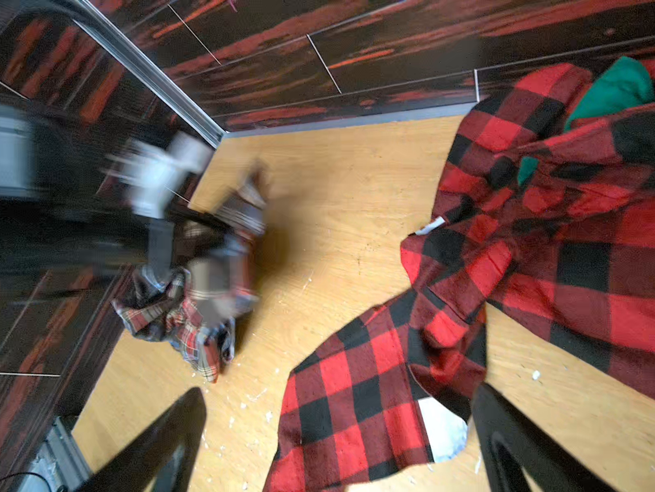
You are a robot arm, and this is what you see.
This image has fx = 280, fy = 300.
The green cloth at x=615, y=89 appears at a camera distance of 0.274 meters.
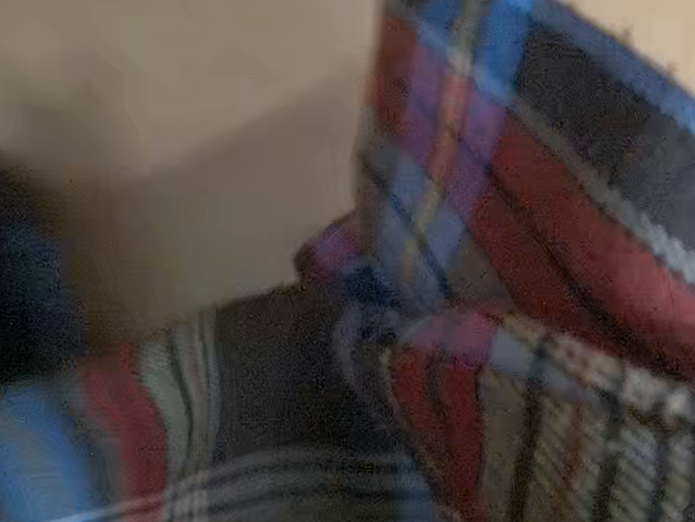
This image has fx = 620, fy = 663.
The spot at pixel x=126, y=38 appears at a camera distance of 0.242 meters.
